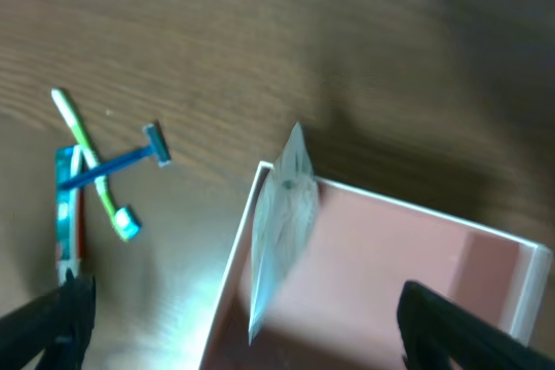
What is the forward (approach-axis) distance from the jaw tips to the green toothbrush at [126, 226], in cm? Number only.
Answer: 22.3
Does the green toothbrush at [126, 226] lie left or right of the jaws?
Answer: left
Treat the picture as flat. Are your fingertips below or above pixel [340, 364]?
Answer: above
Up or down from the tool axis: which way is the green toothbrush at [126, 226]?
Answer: down
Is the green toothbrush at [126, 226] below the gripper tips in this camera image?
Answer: no
